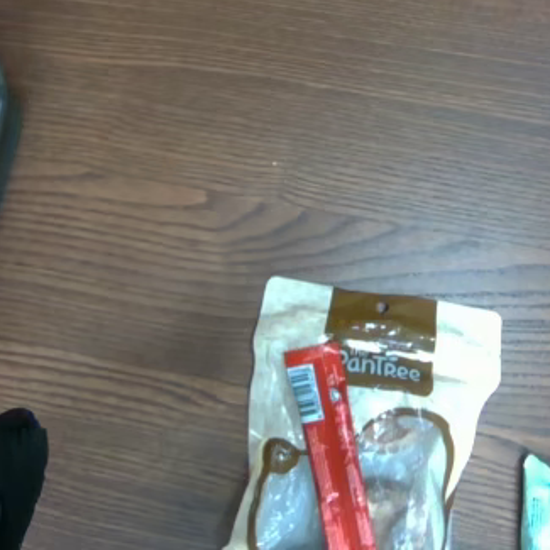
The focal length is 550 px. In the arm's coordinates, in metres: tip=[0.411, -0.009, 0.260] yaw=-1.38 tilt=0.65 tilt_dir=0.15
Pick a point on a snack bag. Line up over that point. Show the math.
Snack bag: pixel (420, 346)
Going straight down, the gripper lands at: (313, 382)
Offset right in the picture ≈ 0.066 m
Offset up in the picture ≈ 0.022 m
Picture right, in the arm's axes = (cos(yaw), sin(yaw)) = (cos(-1.38), sin(-1.38)) = (0.190, -0.982)
Picture up, in the arm's axes = (-sin(yaw), cos(yaw)) = (0.982, 0.190)
Move = offset right × picture right + offset up × picture up = 0.066 × (0.190, -0.982) + 0.022 × (0.982, 0.190) = (0.034, -0.061) m
Goal = tip + move = (0.411, -0.009) + (0.034, -0.061) = (0.445, -0.070) m
Distance to move = √(0.034² + (-0.061)²) = 0.070 m
Lined up to begin with (within 0.02 m)? 0.070 ≥ 0.02, so no
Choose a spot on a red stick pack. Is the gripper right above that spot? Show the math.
Red stick pack: pixel (315, 364)
Going straight down, the gripper lands at: (313, 382)
Offset right in the picture ≈ 0.001 m
Offset up in the picture ≈ 0.010 m
Picture right, in the arm's axes = (cos(yaw), sin(yaw)) = (cos(-1.38), sin(-1.38)) = (0.190, -0.982)
Picture up, in the arm's axes = (-sin(yaw), cos(yaw)) = (0.982, 0.190)
Move = offset right × picture right + offset up × picture up = 0.001 × (0.190, -0.982) + 0.010 × (0.982, 0.190) = (0.010, 0.001) m
Goal = tip + move = (0.411, -0.009) + (0.010, 0.001) = (0.421, -0.008) m
Distance to move = √(0.010² + 0.001²) = 0.010 m
Lined up (within 0.02 m)? 0.010 < 0.02, so yes
